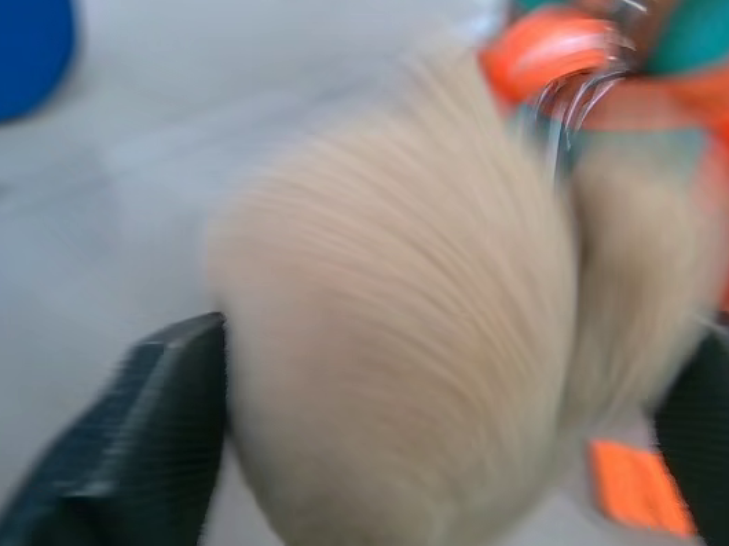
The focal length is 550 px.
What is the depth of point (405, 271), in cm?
6.5
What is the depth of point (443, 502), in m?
0.062
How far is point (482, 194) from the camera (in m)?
0.069
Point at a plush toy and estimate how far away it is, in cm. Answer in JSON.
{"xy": [396, 370], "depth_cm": 6.3}
